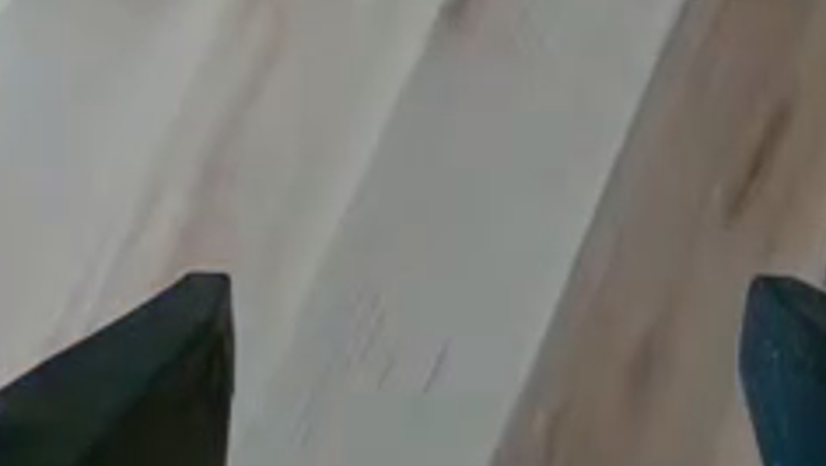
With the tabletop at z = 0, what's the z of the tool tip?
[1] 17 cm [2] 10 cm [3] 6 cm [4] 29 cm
[2] 10 cm
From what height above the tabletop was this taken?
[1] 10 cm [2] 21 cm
[2] 21 cm
